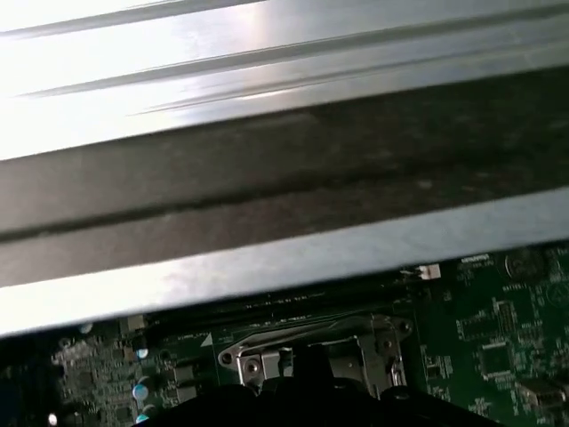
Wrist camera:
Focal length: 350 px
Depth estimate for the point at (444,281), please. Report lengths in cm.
Roughly 18.6 cm

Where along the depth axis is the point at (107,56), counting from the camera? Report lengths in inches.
Roughly 8.2 in

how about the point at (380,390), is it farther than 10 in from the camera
No

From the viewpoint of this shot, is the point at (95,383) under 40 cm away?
Yes

